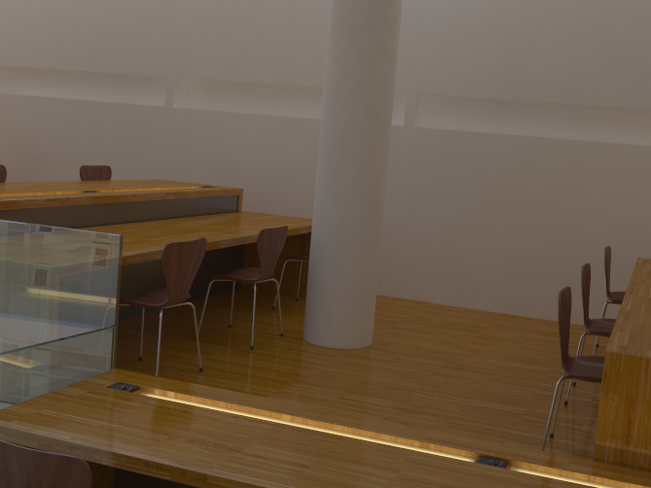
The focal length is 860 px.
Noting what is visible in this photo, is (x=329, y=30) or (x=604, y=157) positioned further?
(x=604, y=157)

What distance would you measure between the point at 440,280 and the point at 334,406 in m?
2.97

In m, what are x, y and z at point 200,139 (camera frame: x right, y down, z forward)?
(-1.07, -0.91, 7.52)

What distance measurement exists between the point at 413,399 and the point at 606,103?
3148 mm

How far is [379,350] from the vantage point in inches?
204

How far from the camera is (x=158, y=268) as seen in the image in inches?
226

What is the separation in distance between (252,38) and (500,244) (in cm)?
270

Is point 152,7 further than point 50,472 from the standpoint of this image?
Yes

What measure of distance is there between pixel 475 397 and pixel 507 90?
2.97 metres

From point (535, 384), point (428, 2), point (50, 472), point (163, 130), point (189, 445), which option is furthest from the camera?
point (163, 130)

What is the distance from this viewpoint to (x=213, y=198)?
21.1ft

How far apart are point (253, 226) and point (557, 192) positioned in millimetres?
2318

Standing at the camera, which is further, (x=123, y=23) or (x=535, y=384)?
(x=123, y=23)

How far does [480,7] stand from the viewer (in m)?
6.52

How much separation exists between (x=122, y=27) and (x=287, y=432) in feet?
18.6

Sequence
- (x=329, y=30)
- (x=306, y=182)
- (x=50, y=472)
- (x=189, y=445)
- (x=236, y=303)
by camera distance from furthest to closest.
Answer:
(x=306, y=182)
(x=236, y=303)
(x=329, y=30)
(x=189, y=445)
(x=50, y=472)

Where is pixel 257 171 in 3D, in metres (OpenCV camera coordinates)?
(-0.57, -0.62, 7.34)

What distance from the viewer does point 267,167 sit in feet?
24.0

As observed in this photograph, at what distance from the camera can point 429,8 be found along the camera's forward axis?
6667 mm

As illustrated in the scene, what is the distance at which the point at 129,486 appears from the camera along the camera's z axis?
3556 millimetres

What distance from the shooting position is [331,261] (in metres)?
5.10

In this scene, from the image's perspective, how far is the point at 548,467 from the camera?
280 centimetres

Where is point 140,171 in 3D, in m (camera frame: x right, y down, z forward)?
(-1.64, -0.65, 7.78)
